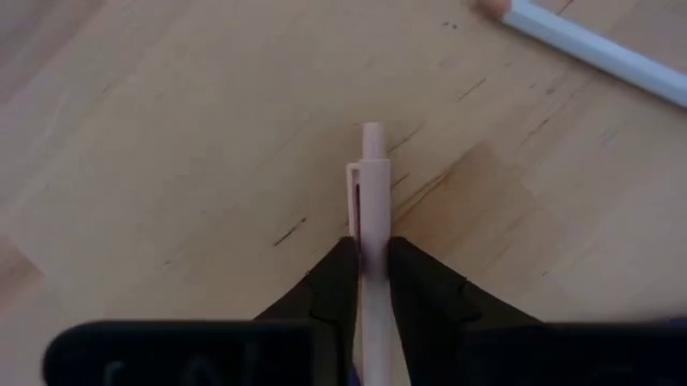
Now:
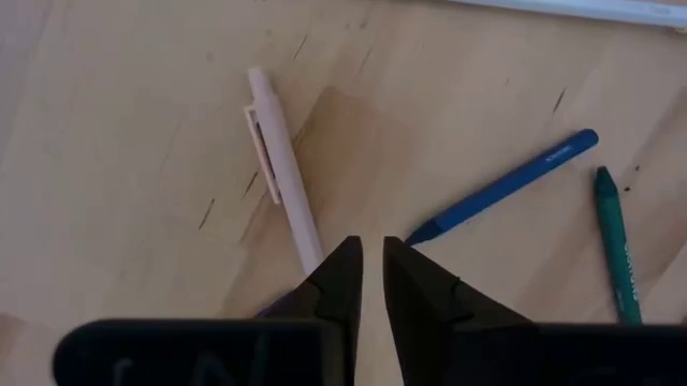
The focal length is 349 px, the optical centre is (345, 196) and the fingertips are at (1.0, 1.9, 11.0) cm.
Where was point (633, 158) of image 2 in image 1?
out of view
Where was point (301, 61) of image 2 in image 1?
[466, 105]
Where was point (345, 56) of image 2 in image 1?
[517, 117]
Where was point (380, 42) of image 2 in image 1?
[562, 116]
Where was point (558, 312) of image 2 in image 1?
out of view
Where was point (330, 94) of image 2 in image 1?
[480, 153]
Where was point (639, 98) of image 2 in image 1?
out of view
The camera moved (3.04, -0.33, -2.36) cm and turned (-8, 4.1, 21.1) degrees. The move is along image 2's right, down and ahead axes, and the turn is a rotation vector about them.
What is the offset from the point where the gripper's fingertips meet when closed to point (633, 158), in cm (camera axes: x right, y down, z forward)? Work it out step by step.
Match in image 1: out of view, so can't triangulate
Estimated depth: about 15.2 cm
Right of the camera: about 12.7 cm
Down from the camera: about -1.7 cm
From the fingertips = (right, down, depth) - fingertips = (12.7, -1.7, 15.2) - (1.0, 1.9, 11.0) = (11.7, -3.6, 4.2) cm
Between the fingers? no
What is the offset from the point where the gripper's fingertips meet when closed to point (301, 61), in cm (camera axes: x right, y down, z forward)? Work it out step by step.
Match in image 1: (466, 105)
Lens distortion: small
Corrected for the turn = (466, 105) rotated by (8, -4.1, -21.1) degrees = (394, 19)
Disparity in x = 394 - 301 = 93 px
Pixels from centre = 394 - 345 = 49 px
Depth = (focal length * move right - pixels from centre * move ahead) / disparity = (349 * 3.04 - 49 * (-2.36)) / 93 = (1060.96 - (-115.64)) / 93 = 1176.6 / 93 = 12.7 cm
Right of the camera = (x - centre x) * depth / focal length = (301 - 345) * 12.7 / 349 = -1.6 cm
Down from the camera = (y - centre y) * depth / focal length = (61 - 196) * 12.7 / 349 = -4.9 cm
From the fingertips = (right, down, depth) - fingertips = (-1.6, -4.9, 12.7) - (1.0, 1.9, 11.0) = (-2.6, -6.8, 1.7) cm
Between the fingers? no
